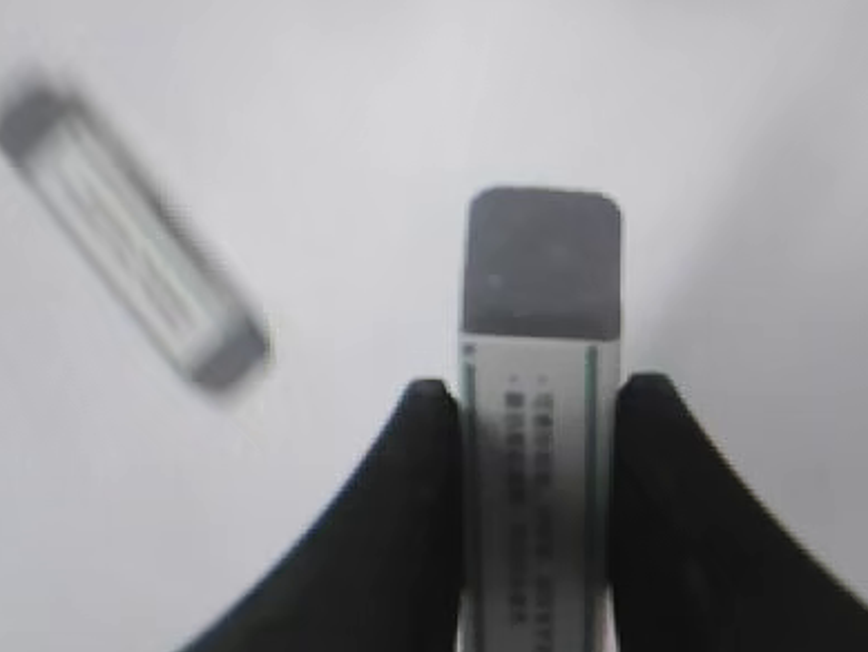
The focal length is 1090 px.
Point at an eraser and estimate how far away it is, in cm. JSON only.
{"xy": [538, 407], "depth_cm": 10.4}
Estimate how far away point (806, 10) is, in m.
0.191
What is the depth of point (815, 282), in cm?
19.9
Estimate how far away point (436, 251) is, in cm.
20.3
